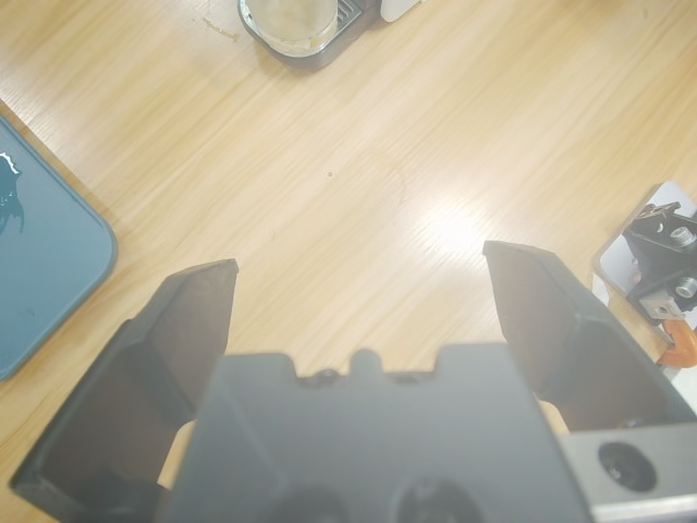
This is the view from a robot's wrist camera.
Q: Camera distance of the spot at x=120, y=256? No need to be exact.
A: 26 cm.
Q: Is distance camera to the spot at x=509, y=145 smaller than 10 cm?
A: No.
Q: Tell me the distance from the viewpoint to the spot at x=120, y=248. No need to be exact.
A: 26 cm.
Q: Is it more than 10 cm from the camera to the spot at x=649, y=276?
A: Yes.
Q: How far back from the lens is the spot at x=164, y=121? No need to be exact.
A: 27 cm.
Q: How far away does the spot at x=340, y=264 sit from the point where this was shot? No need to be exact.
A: 27 cm.
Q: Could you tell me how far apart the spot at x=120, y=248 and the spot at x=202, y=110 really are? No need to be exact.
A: 13 cm.
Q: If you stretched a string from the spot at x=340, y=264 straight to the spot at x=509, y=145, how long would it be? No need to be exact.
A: 18 cm.
